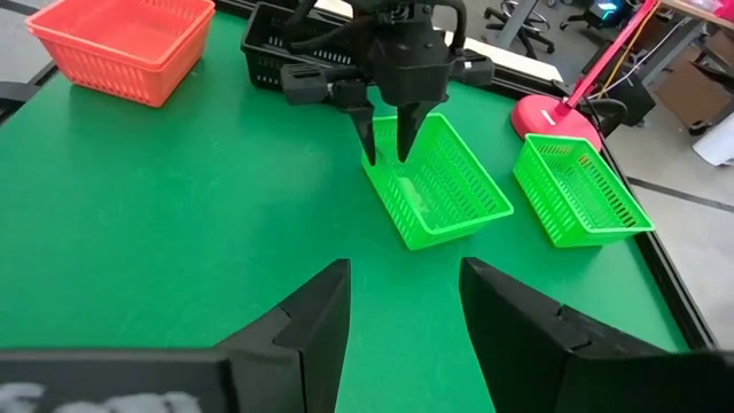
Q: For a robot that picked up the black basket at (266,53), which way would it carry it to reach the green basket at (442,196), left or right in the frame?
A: right
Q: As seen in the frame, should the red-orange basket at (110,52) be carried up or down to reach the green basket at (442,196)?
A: down
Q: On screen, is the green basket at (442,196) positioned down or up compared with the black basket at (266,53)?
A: down
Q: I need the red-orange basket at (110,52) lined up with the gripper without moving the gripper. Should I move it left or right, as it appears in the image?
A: right
